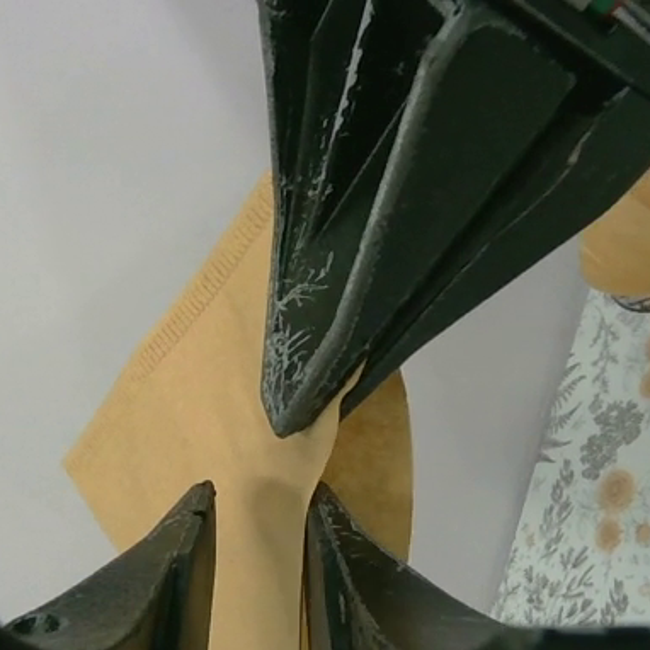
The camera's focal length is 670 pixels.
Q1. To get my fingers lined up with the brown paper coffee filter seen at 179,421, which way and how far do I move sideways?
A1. 0.020 metres left, roughly.

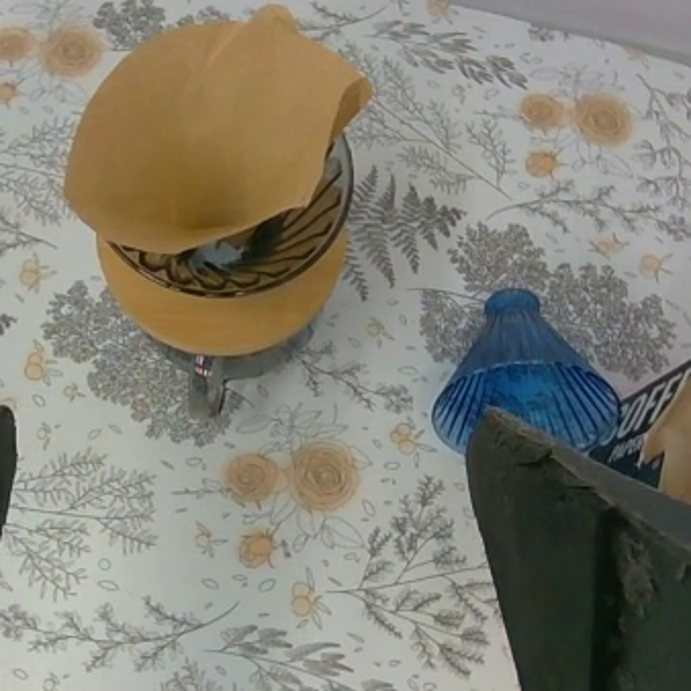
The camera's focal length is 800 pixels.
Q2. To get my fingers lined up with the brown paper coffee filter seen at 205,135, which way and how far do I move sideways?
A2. 0.015 metres left, roughly.

